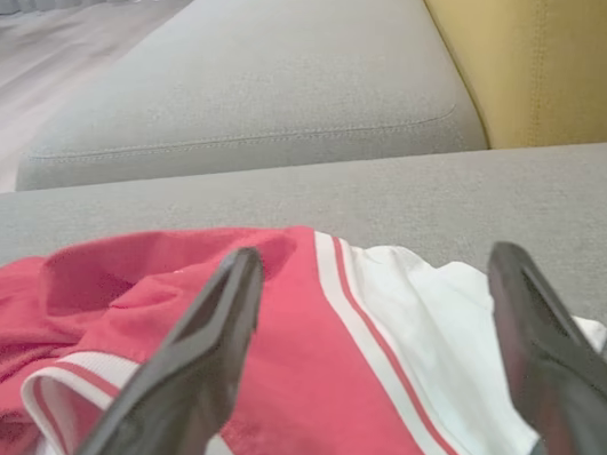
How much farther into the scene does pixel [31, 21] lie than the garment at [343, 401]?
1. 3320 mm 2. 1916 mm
1
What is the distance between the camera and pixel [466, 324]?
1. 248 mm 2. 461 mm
1
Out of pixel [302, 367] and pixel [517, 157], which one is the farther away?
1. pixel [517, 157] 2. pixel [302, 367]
1
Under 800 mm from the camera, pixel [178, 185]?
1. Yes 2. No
1
